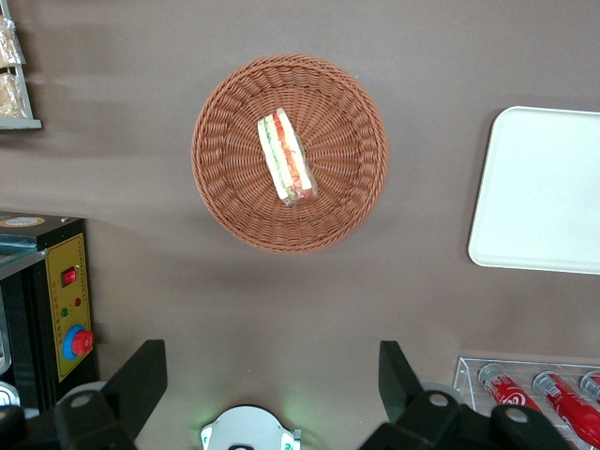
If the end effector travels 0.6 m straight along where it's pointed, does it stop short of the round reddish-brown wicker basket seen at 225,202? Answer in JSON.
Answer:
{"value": false}
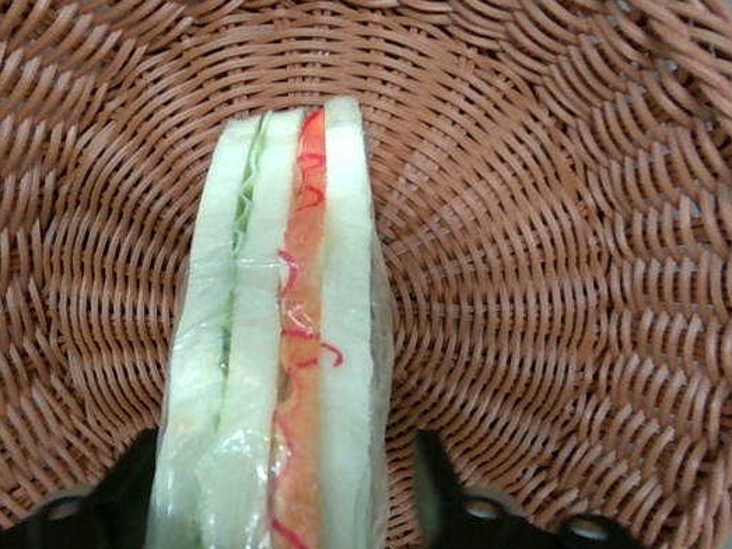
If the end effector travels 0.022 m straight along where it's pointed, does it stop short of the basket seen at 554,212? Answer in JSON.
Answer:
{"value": true}
